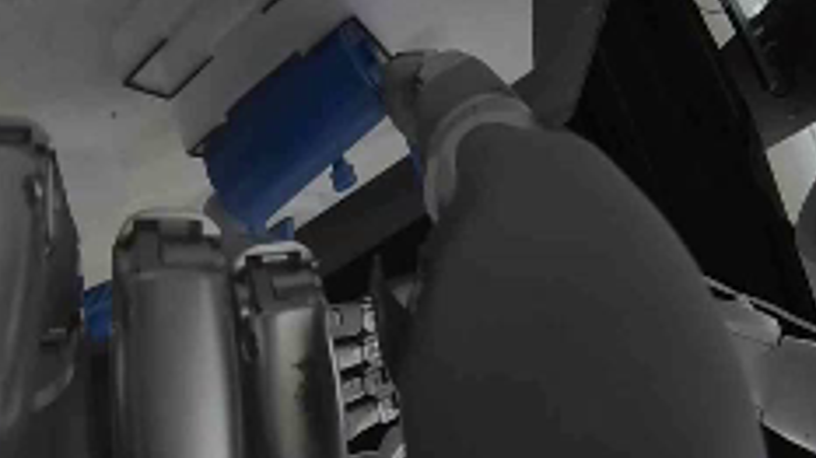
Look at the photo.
What is the longest dimension of the block located at (x=295, y=127) (centimetres)? Just the number. -> 5.9
From the camera, how far is the block located at (x=295, y=127) (centimetres)? Just the number. -> 13.3
